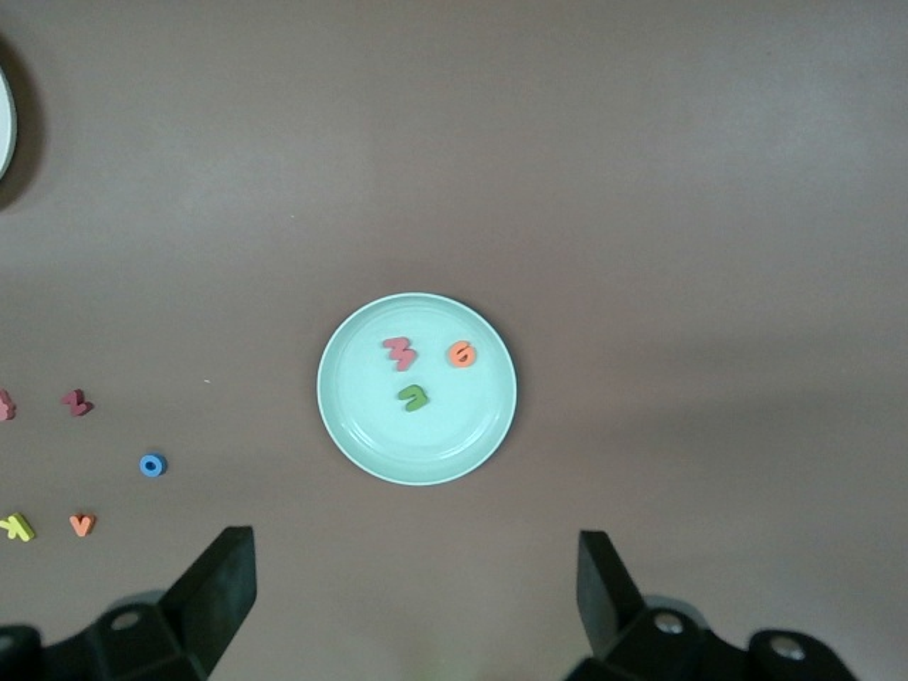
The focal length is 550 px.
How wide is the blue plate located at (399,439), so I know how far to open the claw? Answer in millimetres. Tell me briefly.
I'd say 198 mm.
